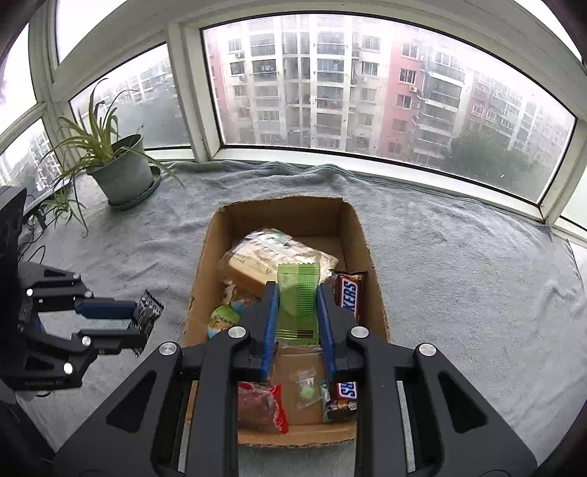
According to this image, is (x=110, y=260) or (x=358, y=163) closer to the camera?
(x=110, y=260)

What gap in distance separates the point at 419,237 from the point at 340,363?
299 mm

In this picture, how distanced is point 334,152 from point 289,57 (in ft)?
0.69

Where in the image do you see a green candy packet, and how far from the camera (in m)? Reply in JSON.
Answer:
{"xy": [297, 297], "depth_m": 0.120}

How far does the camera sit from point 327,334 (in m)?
0.09

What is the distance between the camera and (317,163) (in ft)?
1.38

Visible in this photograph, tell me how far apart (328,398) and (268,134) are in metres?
0.46

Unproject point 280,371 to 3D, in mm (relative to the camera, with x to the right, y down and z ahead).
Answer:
(-14, 139, 194)

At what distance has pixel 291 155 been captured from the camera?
0.44 meters

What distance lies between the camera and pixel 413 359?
0.222 ft

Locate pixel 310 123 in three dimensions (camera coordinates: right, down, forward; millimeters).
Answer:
(30, -208, 400)

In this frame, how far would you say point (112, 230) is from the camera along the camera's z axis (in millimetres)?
345

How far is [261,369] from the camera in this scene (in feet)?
0.21

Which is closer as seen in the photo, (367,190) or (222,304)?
(222,304)

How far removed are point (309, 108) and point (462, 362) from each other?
1.526 ft

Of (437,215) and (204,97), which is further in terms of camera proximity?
(204,97)

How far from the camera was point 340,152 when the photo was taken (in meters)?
0.43

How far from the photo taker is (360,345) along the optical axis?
7.3cm
